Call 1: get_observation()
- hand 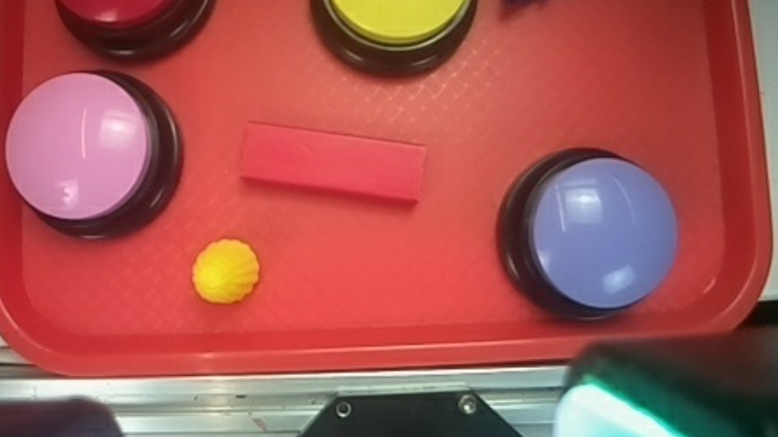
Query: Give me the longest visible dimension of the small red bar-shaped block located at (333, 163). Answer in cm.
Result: 9 centimeters
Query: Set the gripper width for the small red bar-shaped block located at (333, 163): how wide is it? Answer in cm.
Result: 3 centimeters
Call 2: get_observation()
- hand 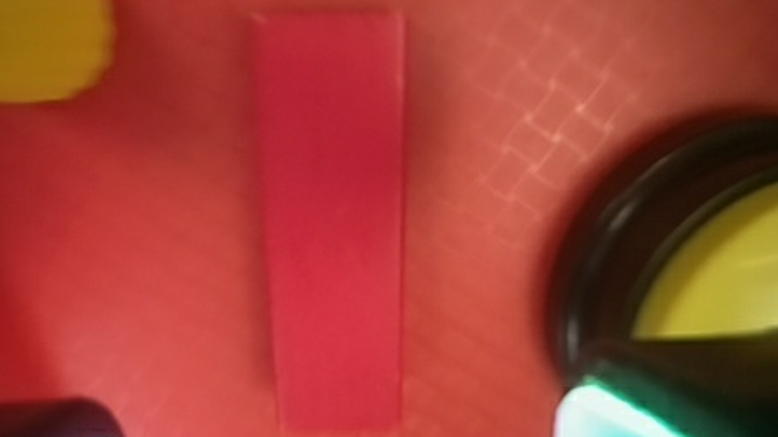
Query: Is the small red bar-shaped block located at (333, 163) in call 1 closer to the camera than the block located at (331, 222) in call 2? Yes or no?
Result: no
